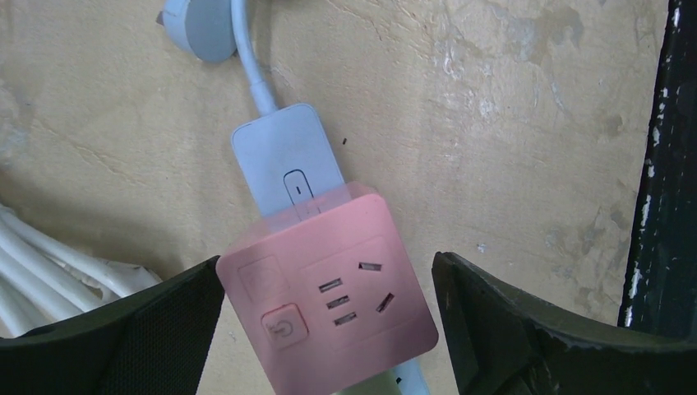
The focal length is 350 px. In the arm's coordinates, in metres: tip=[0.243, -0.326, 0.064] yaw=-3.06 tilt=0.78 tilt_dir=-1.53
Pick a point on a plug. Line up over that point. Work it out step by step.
Plug: at (318, 276)
Where the gripper would land: (334, 258)
Offset right in the picture ≈ -0.006 m
Offset up in the picture ≈ 0.002 m
Picture right, in the arm's axes = (cos(yaw), sin(yaw)) = (cos(-3.06), sin(-3.06)) = (-0.997, -0.082)
Picture up, in the arm's axes = (-sin(yaw), cos(yaw)) = (0.082, -0.997)
Move = offset right · picture right + offset up · picture up = -0.006 · (-0.997, -0.082) + 0.002 · (0.082, -0.997) = (0.006, -0.002) m
New position = tip + move = (0.243, -0.326) + (0.006, -0.002) = (0.249, -0.328) m
Length of the move = √(0.006² + (-0.002)²) = 0.006 m
Lined up to begin with (within 0.02 m)? 0.006 < 0.02, so yes
